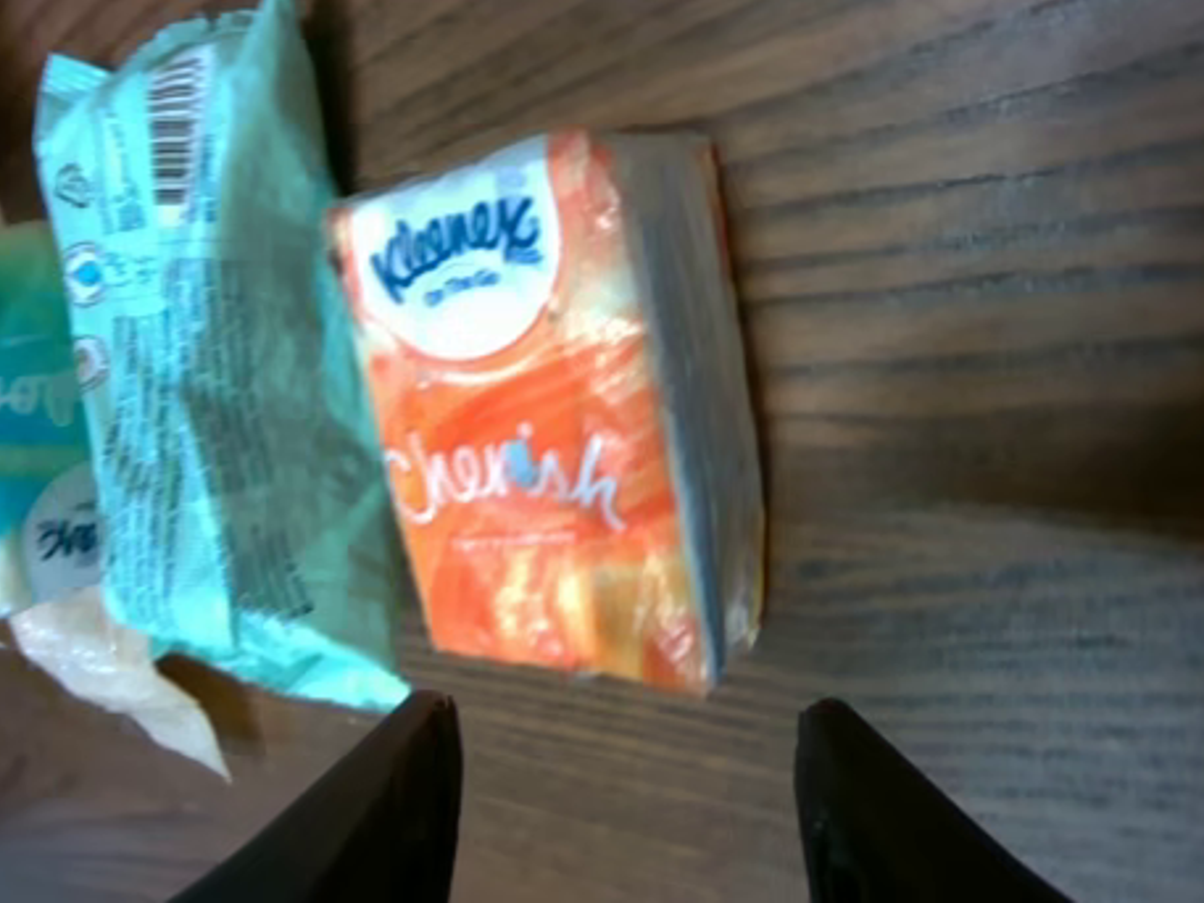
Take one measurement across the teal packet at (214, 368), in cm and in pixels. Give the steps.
Real size ≈ 12.0 cm
Edge pixels: (153, 37), (274, 687)
Apparent size = √((274 − 153)² + (687 − 37)²) = 661 px
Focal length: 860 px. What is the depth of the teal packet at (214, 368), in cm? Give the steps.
Distance from the camera = focal length × real size / apparent size = 860 × 12.0 / 661 = 15.6 cm
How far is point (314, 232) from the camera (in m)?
0.148
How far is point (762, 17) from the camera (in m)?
0.108
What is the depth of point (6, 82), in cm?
20.0
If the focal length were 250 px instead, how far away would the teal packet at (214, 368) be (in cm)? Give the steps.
Distance from the camera = focal length × real size / apparent size = 250 × 12.0 / 661 = 4.5 cm
